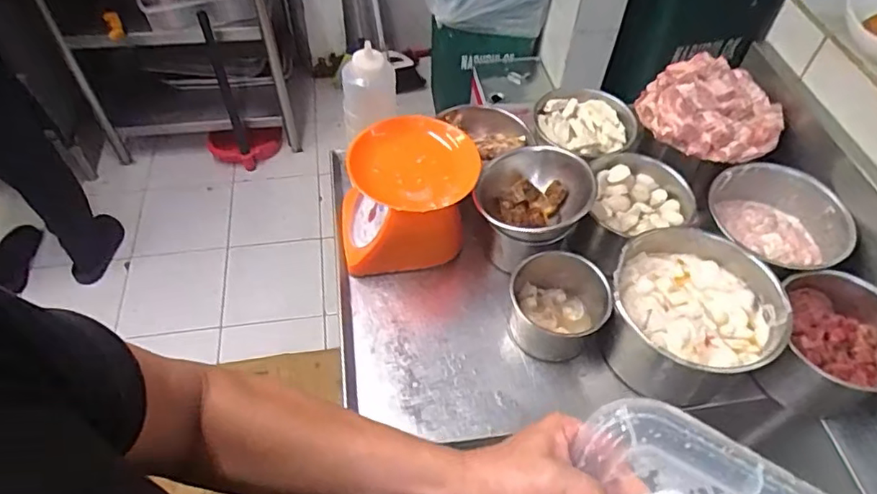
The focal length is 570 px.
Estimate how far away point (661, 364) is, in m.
0.618
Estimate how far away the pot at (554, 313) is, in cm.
69.3
